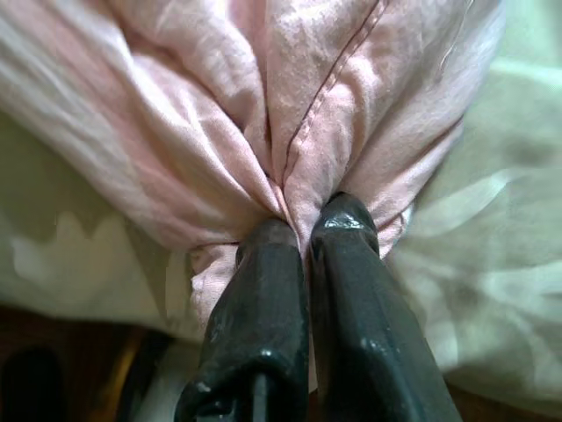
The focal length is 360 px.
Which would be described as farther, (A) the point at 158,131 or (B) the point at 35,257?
(B) the point at 35,257

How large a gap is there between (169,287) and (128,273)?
14 mm

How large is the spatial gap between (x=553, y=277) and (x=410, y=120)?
0.070m

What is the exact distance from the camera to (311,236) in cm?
8.5

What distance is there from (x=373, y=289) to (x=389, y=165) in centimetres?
4.6

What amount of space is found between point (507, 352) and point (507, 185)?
5.5 cm

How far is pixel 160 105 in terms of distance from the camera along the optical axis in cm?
8.4

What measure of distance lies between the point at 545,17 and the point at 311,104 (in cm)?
9.4

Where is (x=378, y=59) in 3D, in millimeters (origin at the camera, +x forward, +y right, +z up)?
(81, 22, 34)

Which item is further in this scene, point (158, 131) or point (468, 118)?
point (468, 118)

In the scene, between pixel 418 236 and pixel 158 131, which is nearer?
pixel 158 131

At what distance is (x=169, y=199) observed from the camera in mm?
93

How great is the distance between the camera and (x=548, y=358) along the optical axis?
114mm

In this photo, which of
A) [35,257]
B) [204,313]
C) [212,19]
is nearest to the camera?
[212,19]

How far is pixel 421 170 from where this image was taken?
10.1 centimetres

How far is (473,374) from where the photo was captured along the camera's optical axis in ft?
0.383

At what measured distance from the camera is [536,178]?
117 mm

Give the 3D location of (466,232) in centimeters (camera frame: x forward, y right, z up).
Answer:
(11.9, 6.3, -0.9)

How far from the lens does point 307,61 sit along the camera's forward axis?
0.262ft

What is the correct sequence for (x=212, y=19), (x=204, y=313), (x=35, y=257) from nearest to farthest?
1. (x=212, y=19)
2. (x=204, y=313)
3. (x=35, y=257)

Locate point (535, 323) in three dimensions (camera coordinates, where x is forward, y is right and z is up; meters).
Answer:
(0.112, 0.082, -0.038)

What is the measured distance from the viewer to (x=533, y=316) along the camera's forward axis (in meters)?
0.112

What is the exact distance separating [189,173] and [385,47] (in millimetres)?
55
